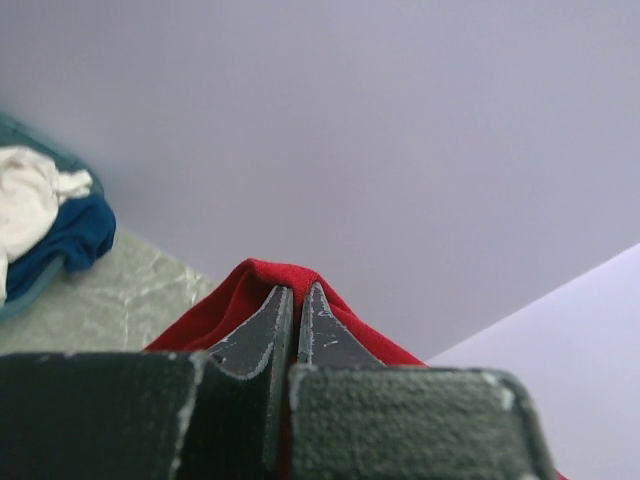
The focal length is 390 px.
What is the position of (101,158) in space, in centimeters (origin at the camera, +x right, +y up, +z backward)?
(-39.8, 15.4, -71.2)

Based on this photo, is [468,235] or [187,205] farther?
[468,235]

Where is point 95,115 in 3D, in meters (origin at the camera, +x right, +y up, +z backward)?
(-0.382, 0.218, -0.664)

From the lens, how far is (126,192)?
75.8 cm

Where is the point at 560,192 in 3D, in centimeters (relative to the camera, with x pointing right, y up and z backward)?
(49.7, 10.3, -79.6)

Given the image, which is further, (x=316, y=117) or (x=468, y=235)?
(x=468, y=235)

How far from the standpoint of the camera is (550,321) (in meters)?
0.946

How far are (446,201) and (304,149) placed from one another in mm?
312

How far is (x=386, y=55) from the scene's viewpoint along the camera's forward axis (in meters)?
0.620

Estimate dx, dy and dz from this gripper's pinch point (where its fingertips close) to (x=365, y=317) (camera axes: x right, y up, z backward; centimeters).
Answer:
(12.8, -17.7, -86.7)

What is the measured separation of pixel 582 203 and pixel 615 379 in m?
0.366

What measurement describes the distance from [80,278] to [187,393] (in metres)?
0.751

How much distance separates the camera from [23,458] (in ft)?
0.095

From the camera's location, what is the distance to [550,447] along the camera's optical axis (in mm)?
810

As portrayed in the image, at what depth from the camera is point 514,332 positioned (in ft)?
3.274

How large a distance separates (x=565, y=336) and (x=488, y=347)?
189mm

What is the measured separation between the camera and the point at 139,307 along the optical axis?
0.718 meters

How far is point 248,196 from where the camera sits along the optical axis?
776 millimetres

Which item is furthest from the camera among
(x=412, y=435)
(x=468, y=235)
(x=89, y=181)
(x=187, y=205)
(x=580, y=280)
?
(x=580, y=280)

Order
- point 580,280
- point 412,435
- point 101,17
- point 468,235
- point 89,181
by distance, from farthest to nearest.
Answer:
point 580,280 > point 468,235 > point 89,181 > point 101,17 > point 412,435

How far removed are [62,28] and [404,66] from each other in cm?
52.8

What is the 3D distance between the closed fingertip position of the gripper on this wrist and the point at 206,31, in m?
0.580

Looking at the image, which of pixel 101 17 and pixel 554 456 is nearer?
pixel 101 17

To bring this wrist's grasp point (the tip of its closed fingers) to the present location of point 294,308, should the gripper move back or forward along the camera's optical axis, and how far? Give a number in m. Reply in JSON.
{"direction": "back", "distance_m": 0.032}

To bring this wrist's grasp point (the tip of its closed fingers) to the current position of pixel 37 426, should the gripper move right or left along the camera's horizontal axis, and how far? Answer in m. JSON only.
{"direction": "left", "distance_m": 0.016}

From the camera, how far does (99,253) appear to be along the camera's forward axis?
25.61 inches

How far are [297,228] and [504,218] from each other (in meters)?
0.443
